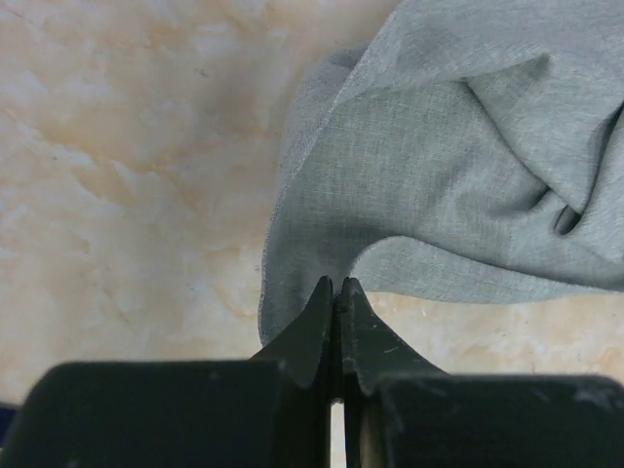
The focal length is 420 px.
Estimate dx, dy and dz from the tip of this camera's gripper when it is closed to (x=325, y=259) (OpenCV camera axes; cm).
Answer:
(-0.3, -0.5, 7.9)

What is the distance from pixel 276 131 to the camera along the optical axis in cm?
21.3

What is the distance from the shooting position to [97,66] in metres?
0.192

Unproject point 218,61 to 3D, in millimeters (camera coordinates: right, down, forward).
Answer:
(-44, -82, 203)

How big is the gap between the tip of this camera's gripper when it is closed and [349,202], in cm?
8.6

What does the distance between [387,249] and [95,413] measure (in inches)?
8.05

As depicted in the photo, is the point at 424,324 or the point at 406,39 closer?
the point at 406,39

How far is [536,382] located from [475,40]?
21.2cm

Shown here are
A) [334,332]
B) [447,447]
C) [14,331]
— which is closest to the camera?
[447,447]

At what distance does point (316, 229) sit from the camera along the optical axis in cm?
22.5

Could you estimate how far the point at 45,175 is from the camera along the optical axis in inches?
7.62

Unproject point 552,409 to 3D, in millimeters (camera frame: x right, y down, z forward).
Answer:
(18, 13, 30)

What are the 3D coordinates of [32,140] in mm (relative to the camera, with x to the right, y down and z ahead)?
(-121, -41, 190)

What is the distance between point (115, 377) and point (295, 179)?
190 millimetres

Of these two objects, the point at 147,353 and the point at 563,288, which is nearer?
the point at 147,353

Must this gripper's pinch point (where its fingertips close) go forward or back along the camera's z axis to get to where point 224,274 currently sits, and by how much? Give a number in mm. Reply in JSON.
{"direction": "forward", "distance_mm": 68}

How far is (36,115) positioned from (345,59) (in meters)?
0.143

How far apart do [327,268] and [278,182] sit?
53 mm

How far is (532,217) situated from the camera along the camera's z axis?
24.4 centimetres

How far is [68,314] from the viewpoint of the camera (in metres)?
0.203

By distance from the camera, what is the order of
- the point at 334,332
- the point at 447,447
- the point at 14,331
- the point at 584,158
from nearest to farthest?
the point at 447,447, the point at 334,332, the point at 14,331, the point at 584,158

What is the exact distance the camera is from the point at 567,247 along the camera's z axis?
256 mm

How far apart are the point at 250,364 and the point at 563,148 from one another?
0.857ft

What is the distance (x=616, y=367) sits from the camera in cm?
29.0

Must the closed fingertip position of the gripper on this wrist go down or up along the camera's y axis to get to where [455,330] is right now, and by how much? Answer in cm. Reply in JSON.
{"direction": "down", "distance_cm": 4.0}

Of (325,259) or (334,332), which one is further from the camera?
(325,259)

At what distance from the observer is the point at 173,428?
31 millimetres
